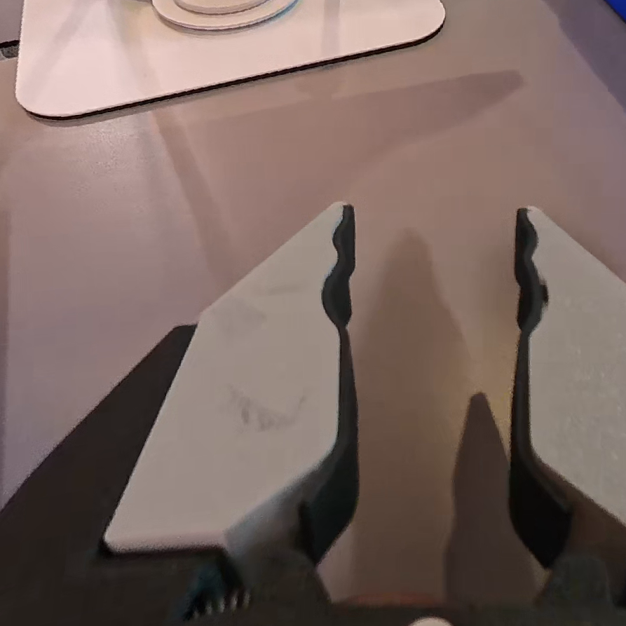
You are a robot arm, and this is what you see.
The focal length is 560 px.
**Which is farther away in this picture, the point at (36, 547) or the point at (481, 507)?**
The point at (481, 507)

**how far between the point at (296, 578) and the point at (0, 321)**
0.21 m

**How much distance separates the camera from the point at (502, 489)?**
0.17 m

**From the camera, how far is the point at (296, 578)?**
0.06 m

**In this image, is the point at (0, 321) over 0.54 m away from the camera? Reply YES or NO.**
NO

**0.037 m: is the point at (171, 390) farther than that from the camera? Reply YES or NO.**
YES

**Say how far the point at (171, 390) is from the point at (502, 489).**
0.12 m

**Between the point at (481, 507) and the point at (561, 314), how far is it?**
0.10 m

